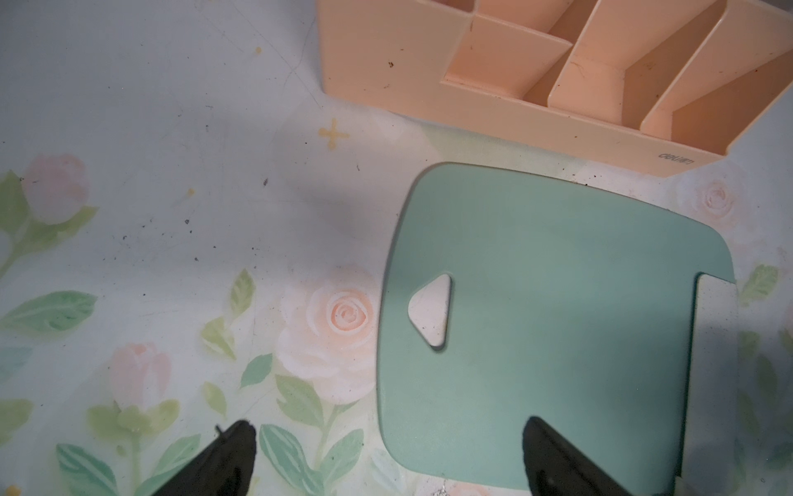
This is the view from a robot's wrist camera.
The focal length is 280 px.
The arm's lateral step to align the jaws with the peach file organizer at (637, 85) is 19.6 cm right.
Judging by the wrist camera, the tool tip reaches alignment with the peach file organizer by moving up.
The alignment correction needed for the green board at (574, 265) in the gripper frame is 16.3 cm right and 3.3 cm down.
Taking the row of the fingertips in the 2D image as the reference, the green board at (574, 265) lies above it.
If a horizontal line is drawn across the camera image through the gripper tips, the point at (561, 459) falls below it.
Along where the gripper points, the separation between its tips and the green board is 15.4 cm.
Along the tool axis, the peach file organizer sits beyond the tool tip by 19.2 cm.
